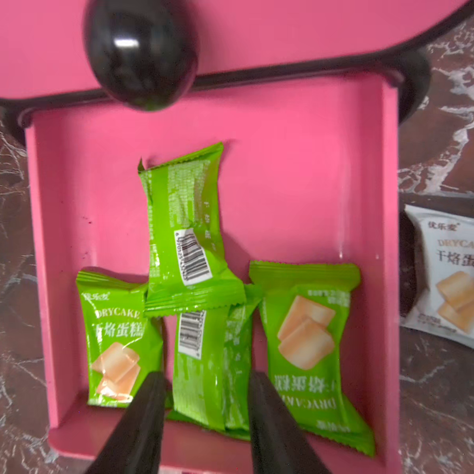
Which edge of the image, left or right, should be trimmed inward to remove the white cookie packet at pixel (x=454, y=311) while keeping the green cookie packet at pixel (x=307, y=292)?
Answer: right
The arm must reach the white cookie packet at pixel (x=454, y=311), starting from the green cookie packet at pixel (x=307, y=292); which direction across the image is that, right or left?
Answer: right
